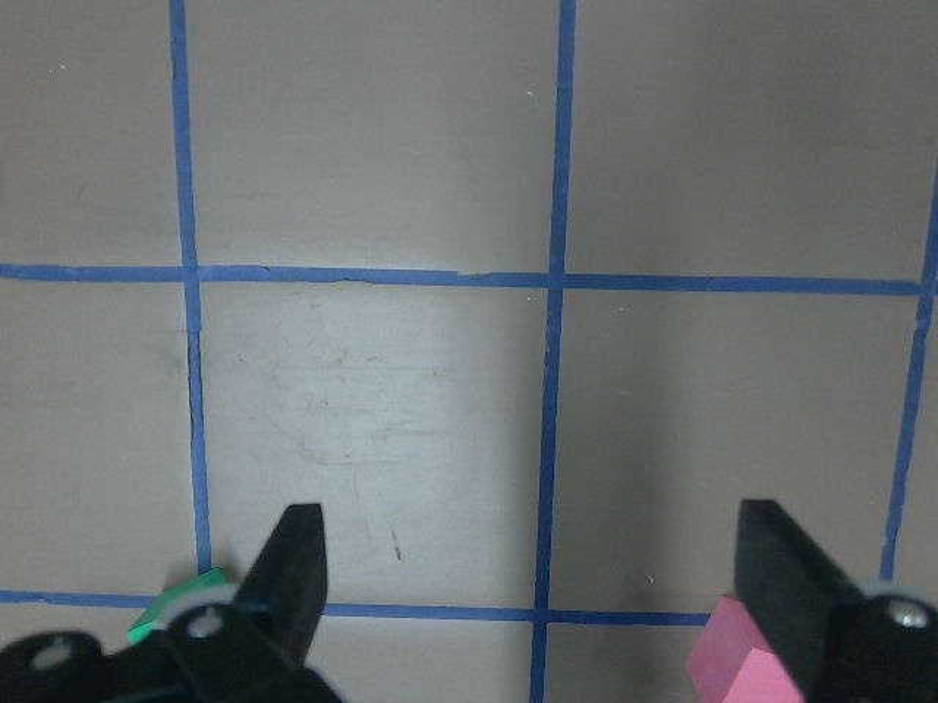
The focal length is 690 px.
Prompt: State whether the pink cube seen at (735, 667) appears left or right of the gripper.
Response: Right.

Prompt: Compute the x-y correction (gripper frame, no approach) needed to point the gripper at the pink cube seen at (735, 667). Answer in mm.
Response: Right 144mm; down 216mm.

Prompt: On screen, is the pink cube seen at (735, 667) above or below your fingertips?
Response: Below.

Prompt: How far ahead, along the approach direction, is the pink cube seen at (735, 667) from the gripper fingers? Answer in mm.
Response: Approx. 238mm.

